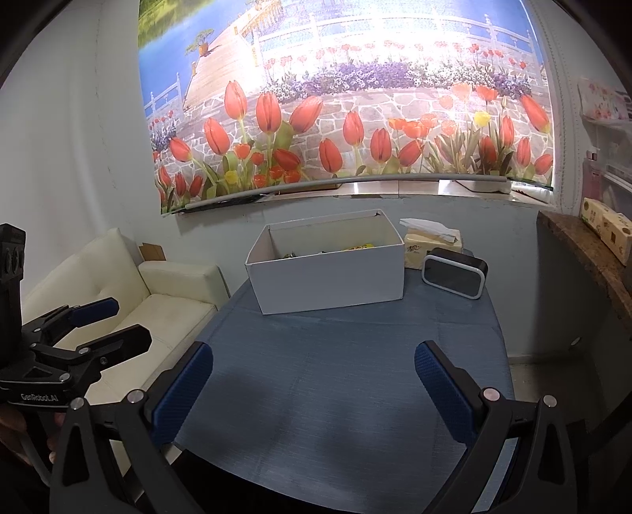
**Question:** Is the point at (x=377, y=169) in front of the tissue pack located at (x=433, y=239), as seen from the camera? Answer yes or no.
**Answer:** No.

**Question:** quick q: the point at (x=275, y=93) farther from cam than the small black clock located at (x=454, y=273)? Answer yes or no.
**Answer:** Yes.

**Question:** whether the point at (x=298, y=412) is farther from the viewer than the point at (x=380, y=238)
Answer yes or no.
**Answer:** No.

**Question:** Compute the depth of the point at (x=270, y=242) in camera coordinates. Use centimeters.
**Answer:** 60.7 cm.

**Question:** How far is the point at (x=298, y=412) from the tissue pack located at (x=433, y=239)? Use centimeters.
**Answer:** 42.4 cm.

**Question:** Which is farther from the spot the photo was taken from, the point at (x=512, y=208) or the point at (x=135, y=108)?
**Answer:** The point at (x=135, y=108).

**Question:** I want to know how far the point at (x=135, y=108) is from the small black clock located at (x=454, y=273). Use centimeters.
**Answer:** 137.4 cm.

